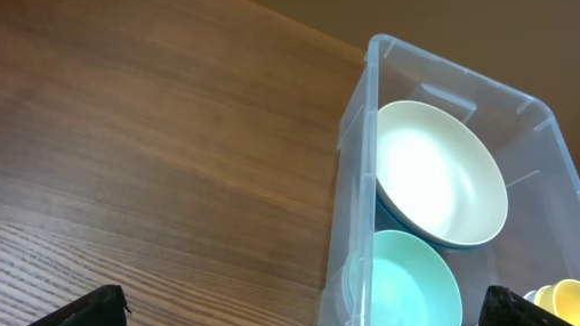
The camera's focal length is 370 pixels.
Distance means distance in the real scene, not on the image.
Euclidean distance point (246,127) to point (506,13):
44.4 centimeters
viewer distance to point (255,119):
49.9 centimeters
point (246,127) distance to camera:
48.6 centimeters
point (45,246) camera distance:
33.4 centimeters
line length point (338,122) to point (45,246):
38.1 centimeters
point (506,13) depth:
56.6 centimeters
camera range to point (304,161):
48.2 centimeters
